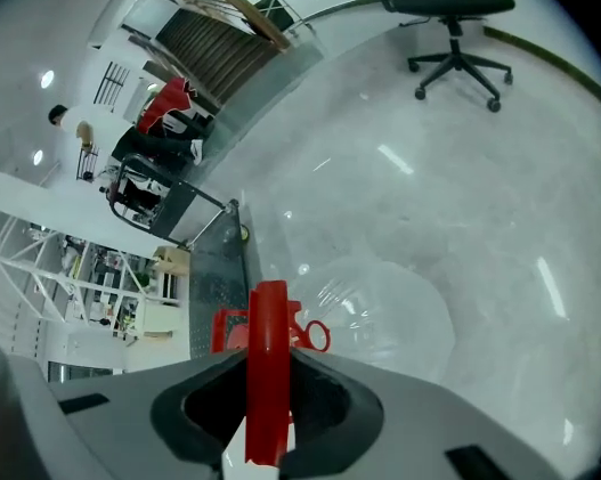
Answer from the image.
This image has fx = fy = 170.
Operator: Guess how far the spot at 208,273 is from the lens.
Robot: 95.4 cm
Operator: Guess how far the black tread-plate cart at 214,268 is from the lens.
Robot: 92.5 cm
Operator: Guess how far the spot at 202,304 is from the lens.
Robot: 89.4 cm
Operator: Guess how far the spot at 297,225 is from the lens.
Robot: 92.6 cm
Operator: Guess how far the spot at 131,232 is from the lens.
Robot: 122.2 cm
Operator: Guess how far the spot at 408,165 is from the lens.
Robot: 70.1 cm
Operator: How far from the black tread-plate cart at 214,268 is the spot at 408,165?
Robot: 111.6 cm
